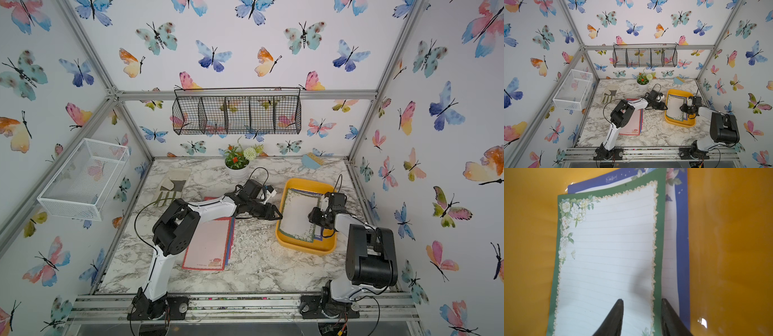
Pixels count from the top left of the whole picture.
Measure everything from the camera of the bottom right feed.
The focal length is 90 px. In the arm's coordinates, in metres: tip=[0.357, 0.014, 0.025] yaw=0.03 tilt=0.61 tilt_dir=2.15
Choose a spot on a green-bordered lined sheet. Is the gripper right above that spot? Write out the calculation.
Green-bordered lined sheet: pixel (606, 248)
Going straight down, the gripper lands at: (641, 302)
Gap right in the image ≈ -0.048 m
Gap up in the image ≈ 0.055 m
Image right, in the arm's axes = (cos(yaw), sin(yaw)) = (cos(0.03), sin(0.03)) = (1.000, 0.030)
Image up, in the arm's axes = (-sin(yaw), cos(yaw)) = (-0.030, 1.000)
Move = gap right · image right + gap up · image up = -0.048 · (1.000, 0.030) + 0.055 · (-0.030, 1.000) = (-0.050, 0.054) m
New position = tip + move = (0.357, 0.014) + (-0.050, 0.054) = (0.307, 0.068) m
Length of the move = √((-0.050)² + 0.054²) = 0.074 m
Lined up (within 0.02 m)? 0.074 ≥ 0.02, so no
